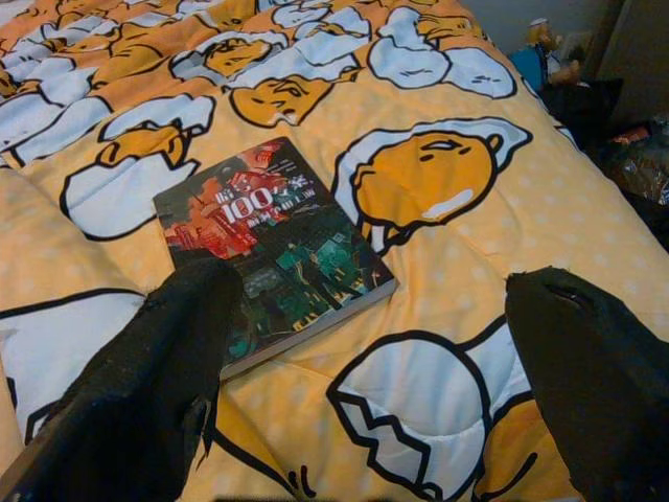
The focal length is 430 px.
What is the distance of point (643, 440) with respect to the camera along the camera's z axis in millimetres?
63

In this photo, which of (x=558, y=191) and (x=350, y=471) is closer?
(x=350, y=471)

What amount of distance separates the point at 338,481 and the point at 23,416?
194 millimetres

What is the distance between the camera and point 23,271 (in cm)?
30.0

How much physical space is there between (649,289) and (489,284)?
0.11 m

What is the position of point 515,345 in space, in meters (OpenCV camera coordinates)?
(0.041, 0.022, 0.101)

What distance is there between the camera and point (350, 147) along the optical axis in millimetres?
410

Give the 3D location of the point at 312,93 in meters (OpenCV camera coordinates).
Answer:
(-0.031, -0.186, 0.504)

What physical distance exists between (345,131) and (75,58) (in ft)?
1.79

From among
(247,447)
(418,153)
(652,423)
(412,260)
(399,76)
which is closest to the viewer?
(652,423)

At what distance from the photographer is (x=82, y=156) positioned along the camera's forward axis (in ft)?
1.50

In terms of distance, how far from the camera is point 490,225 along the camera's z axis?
1.081ft

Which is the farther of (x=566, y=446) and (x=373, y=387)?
(x=373, y=387)

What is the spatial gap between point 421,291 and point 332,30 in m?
0.52

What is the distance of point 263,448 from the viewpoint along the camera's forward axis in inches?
10.46

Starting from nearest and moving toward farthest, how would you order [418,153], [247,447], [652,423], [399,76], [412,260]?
[652,423] < [247,447] < [412,260] < [418,153] < [399,76]

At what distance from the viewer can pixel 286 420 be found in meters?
0.27

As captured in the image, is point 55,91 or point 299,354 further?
point 55,91

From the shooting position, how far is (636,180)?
0.85 metres

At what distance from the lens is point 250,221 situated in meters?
0.35

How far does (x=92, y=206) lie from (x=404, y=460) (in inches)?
13.65

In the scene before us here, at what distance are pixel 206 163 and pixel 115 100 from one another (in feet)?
0.74

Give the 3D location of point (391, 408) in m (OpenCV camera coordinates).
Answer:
(0.033, 0.098, 0.272)
